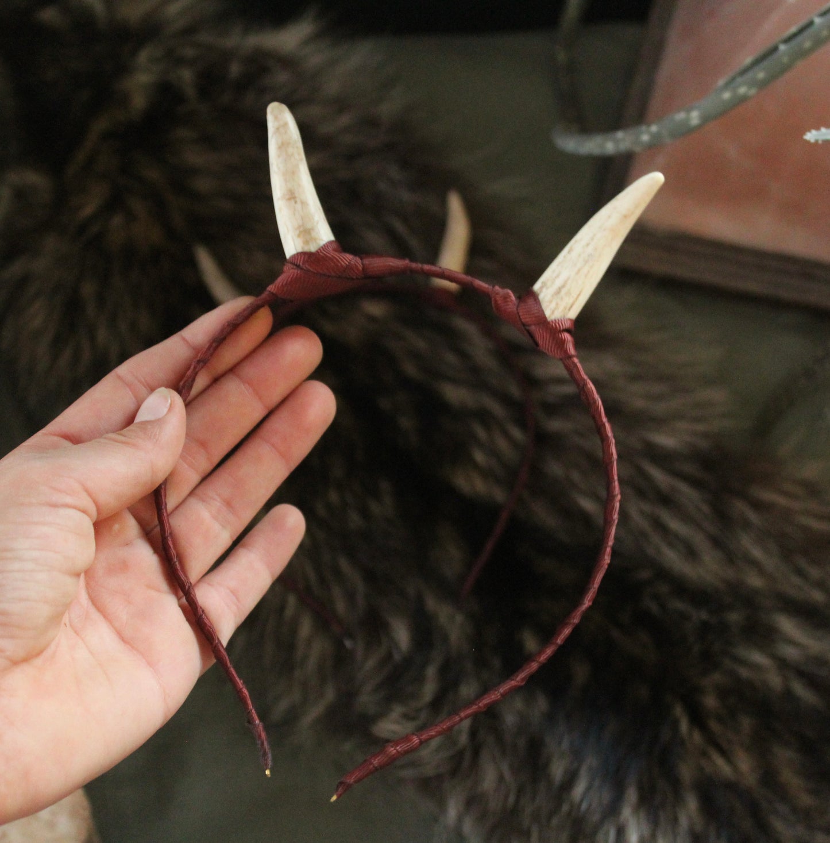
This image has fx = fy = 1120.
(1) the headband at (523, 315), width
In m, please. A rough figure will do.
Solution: about 0.16 m
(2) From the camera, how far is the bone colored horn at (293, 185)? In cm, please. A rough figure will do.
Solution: about 36 cm
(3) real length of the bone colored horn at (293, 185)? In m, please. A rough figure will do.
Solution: about 0.05 m
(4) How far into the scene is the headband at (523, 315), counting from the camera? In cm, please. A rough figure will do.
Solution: about 36 cm
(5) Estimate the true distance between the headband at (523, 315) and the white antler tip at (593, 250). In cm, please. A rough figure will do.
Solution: about 3 cm
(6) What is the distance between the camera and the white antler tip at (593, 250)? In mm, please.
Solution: about 349 mm
